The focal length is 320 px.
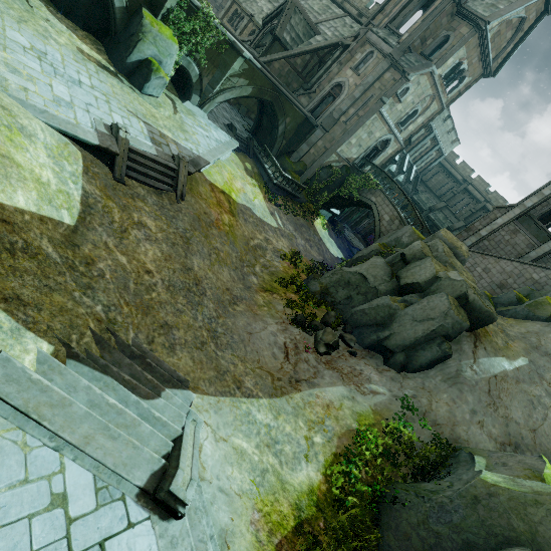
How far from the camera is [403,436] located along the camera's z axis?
11764 millimetres

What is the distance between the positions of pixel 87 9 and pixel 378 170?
24.0 metres

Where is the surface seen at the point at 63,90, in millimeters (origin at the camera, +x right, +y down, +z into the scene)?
(-8083, -7038, 11649)

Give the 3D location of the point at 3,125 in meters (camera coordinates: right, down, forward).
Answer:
(-7.37, -4.05, 8.22)

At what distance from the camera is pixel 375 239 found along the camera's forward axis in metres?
28.8

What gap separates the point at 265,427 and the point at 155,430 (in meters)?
4.13

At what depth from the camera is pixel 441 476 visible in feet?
36.6

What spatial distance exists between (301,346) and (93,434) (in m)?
9.18

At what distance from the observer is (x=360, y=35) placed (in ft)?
89.8

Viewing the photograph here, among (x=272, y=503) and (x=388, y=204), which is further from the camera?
(x=388, y=204)

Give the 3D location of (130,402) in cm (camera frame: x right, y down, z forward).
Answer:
(-316, 277, 692)

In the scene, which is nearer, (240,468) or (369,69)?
(240,468)

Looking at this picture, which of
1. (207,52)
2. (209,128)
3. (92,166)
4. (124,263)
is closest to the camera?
(124,263)

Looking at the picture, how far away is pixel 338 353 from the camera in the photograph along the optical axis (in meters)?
14.2

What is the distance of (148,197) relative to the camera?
13081 mm

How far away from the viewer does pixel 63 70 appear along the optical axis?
1252 cm

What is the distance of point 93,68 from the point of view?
47.9 feet

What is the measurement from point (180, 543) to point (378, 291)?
1417cm

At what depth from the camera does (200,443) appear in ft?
26.3

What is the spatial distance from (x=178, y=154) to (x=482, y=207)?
42.8 metres

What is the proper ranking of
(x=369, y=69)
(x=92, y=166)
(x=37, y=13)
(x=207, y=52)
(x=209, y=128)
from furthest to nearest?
1. (x=369, y=69)
2. (x=209, y=128)
3. (x=207, y=52)
4. (x=37, y=13)
5. (x=92, y=166)

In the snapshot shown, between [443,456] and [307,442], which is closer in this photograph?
[307,442]

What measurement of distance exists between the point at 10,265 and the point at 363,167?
2949 centimetres
